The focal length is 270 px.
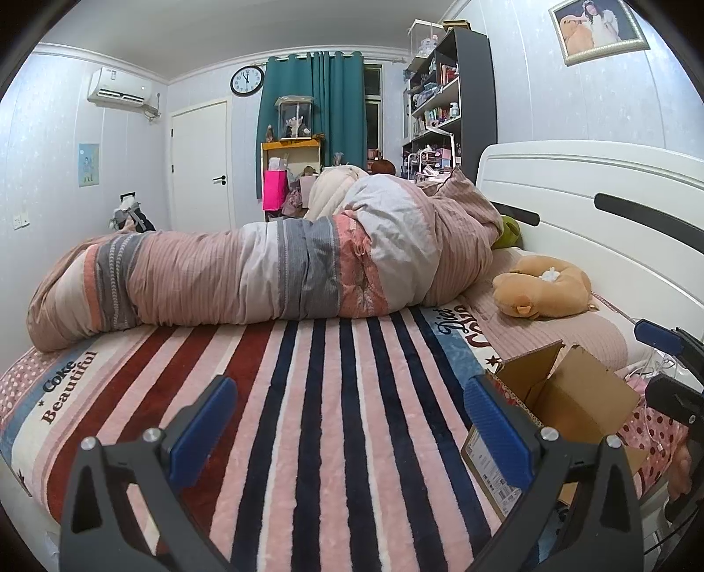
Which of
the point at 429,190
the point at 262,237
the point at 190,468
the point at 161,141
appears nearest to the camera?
the point at 190,468

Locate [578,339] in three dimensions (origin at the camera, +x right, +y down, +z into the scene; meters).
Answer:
(0.468, 0.087, 0.400)

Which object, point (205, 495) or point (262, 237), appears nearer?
point (205, 495)

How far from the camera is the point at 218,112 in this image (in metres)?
2.365

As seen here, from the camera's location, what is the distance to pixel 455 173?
69.3cm

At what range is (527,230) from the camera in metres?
0.945

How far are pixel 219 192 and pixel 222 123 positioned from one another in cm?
87.8

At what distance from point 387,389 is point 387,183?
1.723ft

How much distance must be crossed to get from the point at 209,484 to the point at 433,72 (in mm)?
2440

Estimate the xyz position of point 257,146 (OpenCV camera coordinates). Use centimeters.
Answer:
(-103.3, -167.5, 251.8)

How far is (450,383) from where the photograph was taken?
0.482 metres

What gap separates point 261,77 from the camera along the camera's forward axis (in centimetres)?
220.2

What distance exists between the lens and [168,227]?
279.1cm

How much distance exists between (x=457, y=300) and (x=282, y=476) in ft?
2.302

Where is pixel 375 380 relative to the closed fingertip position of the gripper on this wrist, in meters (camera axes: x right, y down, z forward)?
(0.047, 0.125, 0.369)

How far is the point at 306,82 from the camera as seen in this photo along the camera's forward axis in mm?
2231

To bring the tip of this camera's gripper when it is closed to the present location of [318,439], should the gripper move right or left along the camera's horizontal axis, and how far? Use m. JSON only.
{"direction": "left", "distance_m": 0.049}

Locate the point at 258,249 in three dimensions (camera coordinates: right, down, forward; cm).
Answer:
(-22.7, -11.7, 62.6)

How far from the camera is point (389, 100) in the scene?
243.5 centimetres

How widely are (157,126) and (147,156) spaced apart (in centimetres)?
46.5

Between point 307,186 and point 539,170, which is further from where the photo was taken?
point 307,186

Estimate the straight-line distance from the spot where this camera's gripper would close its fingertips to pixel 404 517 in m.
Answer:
0.271

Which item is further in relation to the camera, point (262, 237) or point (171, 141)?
point (171, 141)

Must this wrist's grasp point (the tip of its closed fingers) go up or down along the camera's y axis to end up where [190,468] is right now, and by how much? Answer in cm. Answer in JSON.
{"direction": "down", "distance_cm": 2.0}

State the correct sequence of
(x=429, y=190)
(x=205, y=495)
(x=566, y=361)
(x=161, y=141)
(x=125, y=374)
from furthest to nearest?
(x=161, y=141), (x=429, y=190), (x=125, y=374), (x=566, y=361), (x=205, y=495)

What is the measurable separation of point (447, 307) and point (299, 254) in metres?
0.457

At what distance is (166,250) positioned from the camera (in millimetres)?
567
